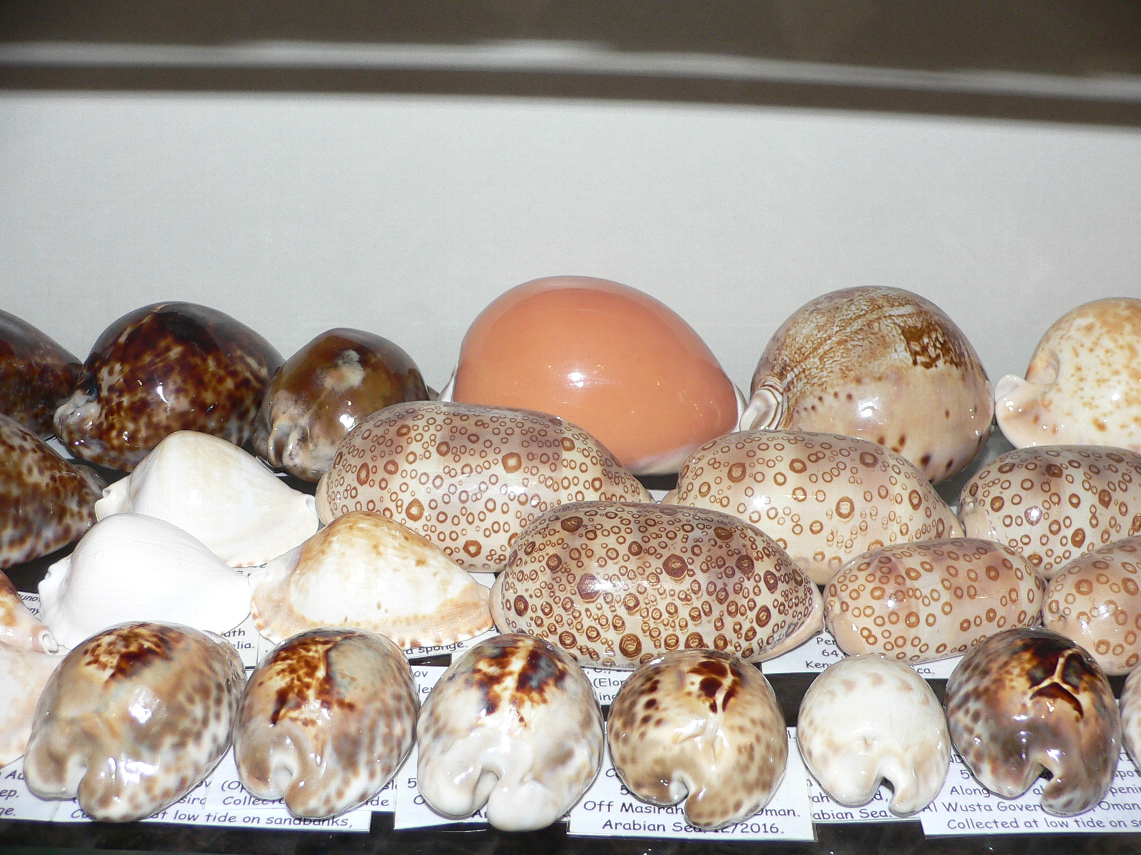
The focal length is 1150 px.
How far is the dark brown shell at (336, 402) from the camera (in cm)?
41.2
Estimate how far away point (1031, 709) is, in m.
0.259
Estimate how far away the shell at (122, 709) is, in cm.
26.6
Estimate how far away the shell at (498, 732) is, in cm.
26.5
